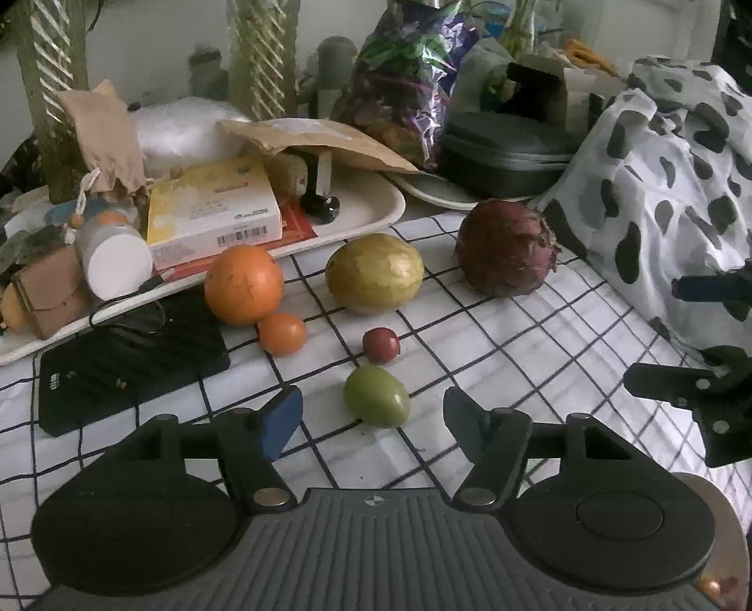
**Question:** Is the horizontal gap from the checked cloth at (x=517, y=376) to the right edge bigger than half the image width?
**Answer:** no

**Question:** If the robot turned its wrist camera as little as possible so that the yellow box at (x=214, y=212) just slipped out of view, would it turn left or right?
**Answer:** right

